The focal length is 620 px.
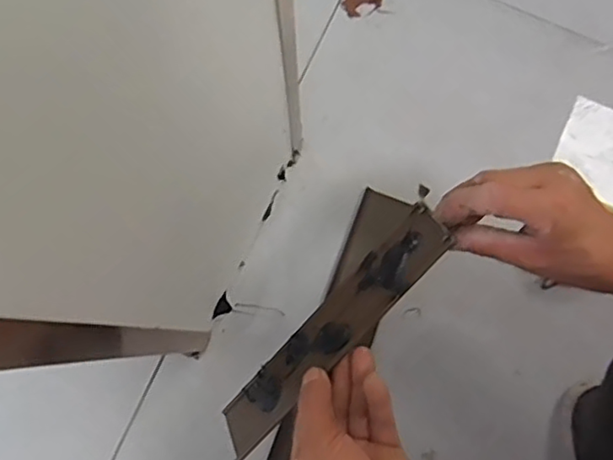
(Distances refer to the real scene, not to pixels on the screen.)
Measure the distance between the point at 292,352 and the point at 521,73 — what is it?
404 millimetres

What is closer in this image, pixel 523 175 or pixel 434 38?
pixel 523 175

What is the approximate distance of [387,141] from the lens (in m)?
0.664

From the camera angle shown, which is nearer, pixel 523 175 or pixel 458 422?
pixel 523 175

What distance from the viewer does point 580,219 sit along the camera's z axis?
0.384 metres

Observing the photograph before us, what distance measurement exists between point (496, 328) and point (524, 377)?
5.5 cm

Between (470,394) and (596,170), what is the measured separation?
0.275 m

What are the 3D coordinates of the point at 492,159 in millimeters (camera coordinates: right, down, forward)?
(196, -74, 651)

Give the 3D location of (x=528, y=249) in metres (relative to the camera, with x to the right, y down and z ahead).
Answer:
(0.147, 0.013, 0.412)

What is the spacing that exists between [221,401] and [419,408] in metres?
0.195

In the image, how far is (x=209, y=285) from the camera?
60.7cm

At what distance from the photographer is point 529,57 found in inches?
26.52

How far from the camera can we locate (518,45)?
0.678 meters

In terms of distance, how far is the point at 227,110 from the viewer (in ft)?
1.888

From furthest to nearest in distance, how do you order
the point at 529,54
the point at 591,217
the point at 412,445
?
the point at 529,54, the point at 412,445, the point at 591,217

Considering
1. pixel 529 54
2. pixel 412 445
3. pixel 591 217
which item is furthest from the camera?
pixel 529 54

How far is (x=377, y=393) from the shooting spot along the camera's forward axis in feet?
1.419

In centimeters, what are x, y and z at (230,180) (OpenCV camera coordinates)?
(-7.3, -4.8, 60.3)

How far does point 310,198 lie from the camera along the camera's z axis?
65.1cm

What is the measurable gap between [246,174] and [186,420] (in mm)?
246

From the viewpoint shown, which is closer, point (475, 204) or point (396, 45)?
point (475, 204)

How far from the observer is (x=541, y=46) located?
0.677 metres

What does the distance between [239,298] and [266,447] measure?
144 millimetres
